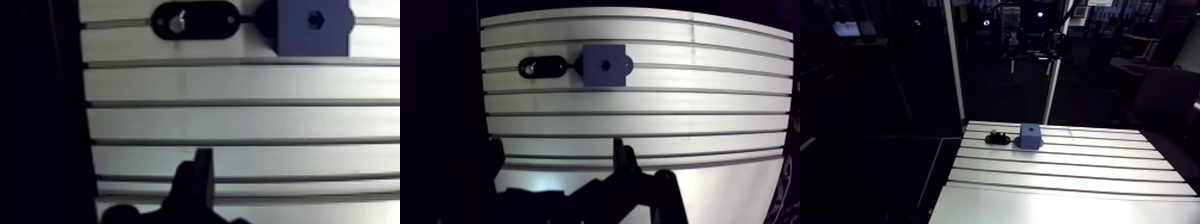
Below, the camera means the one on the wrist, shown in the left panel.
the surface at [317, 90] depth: 46.6 cm
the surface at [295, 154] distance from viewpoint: 48.7 cm
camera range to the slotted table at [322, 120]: 47.4 cm
